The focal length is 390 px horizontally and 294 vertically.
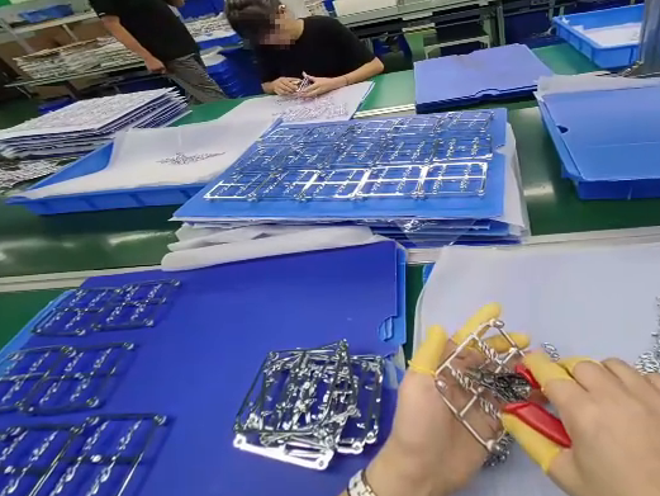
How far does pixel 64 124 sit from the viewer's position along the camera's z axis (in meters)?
1.453

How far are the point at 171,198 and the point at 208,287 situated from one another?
0.391 metres

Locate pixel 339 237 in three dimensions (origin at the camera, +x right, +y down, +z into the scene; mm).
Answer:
(15, -21, 588)

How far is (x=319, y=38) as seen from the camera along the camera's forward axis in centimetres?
118.6

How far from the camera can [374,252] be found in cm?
56.4

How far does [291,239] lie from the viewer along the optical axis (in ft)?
2.018

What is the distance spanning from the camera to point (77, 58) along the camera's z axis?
3.221 metres

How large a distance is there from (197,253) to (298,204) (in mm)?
187

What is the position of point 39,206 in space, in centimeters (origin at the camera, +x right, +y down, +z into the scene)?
(-64.3, -13.6, 100.0)

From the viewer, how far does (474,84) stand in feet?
2.959

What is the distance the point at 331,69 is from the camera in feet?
4.075

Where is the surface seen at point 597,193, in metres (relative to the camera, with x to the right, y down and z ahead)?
(0.382, -0.094, 0.509)

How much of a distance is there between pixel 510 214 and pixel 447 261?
108 millimetres

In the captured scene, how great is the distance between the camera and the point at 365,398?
40.8cm

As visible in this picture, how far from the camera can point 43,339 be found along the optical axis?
2.131 feet

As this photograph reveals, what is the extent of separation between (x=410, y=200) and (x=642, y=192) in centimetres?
32.8
